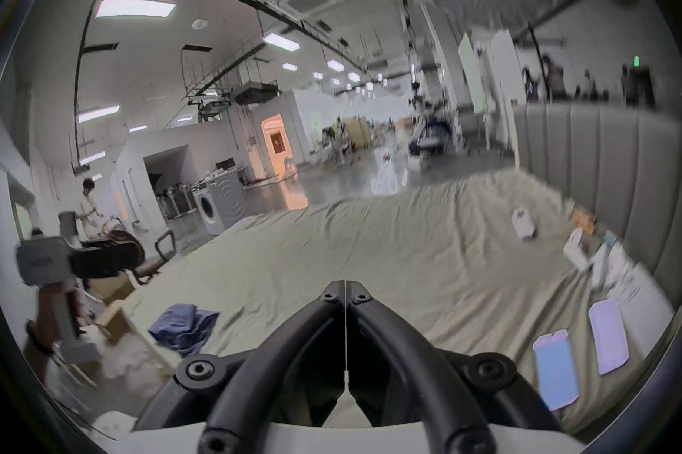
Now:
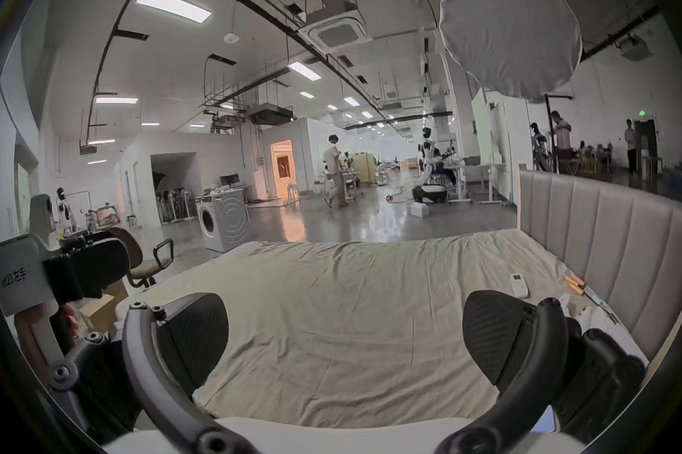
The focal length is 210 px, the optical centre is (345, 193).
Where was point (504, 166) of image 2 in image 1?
[498, 112]
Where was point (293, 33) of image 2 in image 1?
[263, 7]
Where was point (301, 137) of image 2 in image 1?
[290, 110]
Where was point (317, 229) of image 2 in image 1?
[319, 199]
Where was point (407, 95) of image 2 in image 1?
[392, 52]
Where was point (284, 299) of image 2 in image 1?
[276, 264]
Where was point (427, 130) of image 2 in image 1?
[416, 84]
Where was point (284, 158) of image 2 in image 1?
[277, 134]
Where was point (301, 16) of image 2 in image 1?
out of view
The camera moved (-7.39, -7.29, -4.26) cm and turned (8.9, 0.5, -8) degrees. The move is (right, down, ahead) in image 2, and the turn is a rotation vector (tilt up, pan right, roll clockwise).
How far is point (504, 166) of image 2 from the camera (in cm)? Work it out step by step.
Match in image 1: (498, 112)
Lens distortion: too large to triangulate
Depth by eye ≈ 308.8 cm
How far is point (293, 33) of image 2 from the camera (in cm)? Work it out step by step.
Match in image 1: (263, 7)
Lens distortion: too large to triangulate
Depth by eye ≈ 304.6 cm
